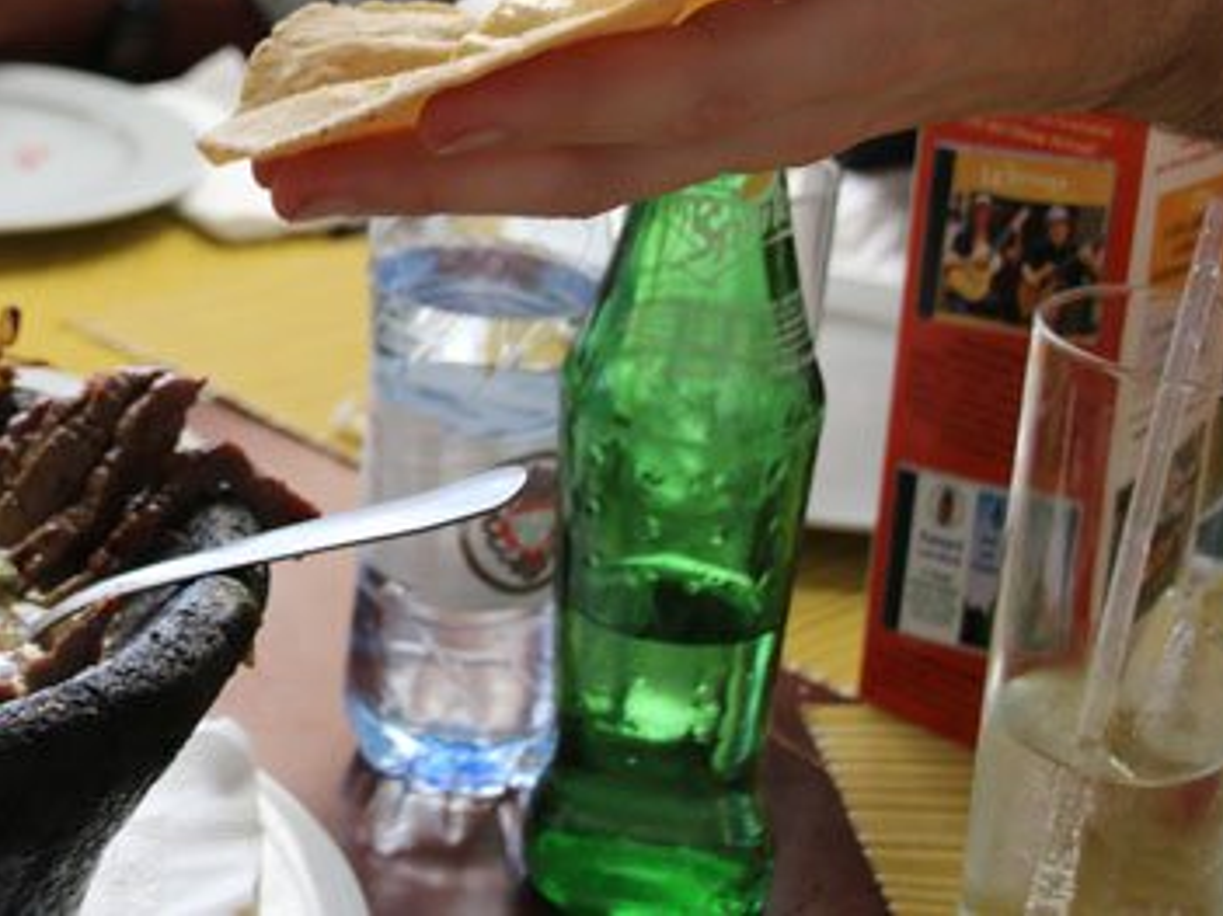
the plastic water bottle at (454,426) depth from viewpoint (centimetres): 94.3
